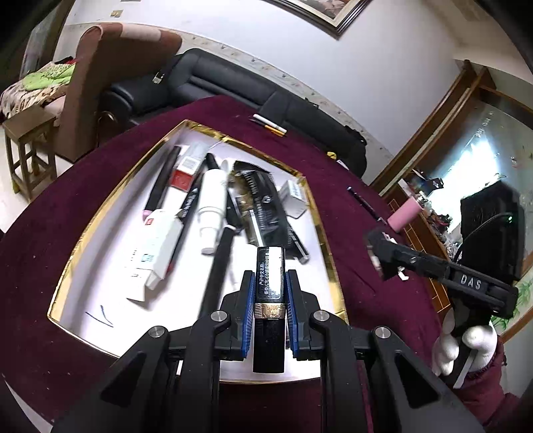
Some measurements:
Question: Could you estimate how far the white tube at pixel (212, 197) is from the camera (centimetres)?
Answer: Around 19.6 centimetres.

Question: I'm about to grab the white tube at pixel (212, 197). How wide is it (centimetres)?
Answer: Around 2.8 centimetres.

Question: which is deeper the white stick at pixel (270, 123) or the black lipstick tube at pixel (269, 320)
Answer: The white stick.

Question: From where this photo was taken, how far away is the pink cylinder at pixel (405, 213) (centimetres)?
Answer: Around 59.5 centimetres.

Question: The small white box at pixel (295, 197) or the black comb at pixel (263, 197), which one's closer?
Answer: The black comb.

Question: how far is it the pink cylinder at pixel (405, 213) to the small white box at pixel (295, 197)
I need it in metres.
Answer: Around 0.544 metres.

